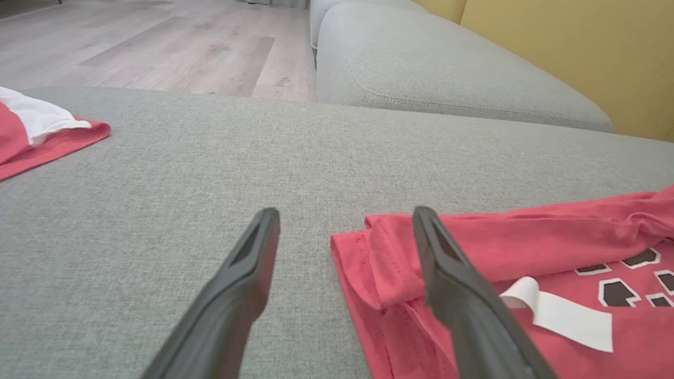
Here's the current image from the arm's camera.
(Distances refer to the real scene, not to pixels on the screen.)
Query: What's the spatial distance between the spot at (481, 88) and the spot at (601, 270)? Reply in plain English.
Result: The vector from the spot at (481, 88) to the spot at (601, 270) has a length of 19.6 in.
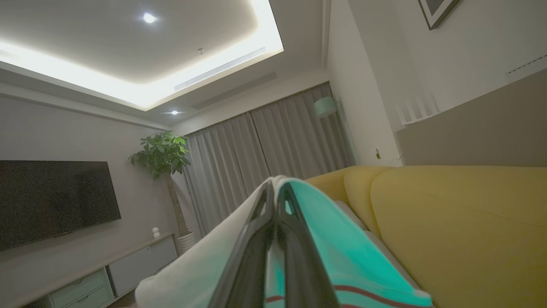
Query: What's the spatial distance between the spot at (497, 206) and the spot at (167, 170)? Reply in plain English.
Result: The vector from the spot at (497, 206) to the spot at (167, 170) has a length of 138.0 in.
